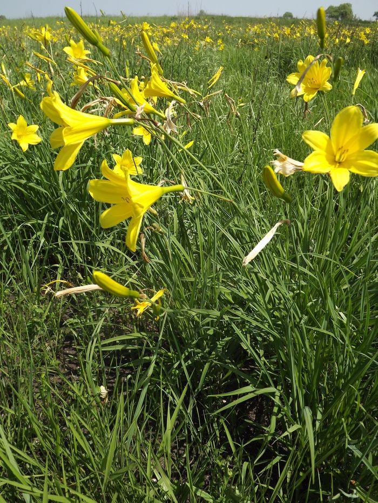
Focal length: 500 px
Q1. the yellow daylily flower located at 126,200, width
A1. 7.4 centimeters

Q2. Tell me how far into the scene the dried spent bloom located at 285,164 sits, measured from the camera.
A2. 56.8 centimeters

Q3. What's the camera depth reading for the yellow daylily flower located at 126,200?
A3. 59.0 centimeters

Q4. Please tell me how long the elongated bud located at 86,30 is.
A4. 7.3 centimeters

Q5. Could a parallel gripper set to 1 centimeter close around the dried spent bloom located at 285,164? Yes or no?
A5. no

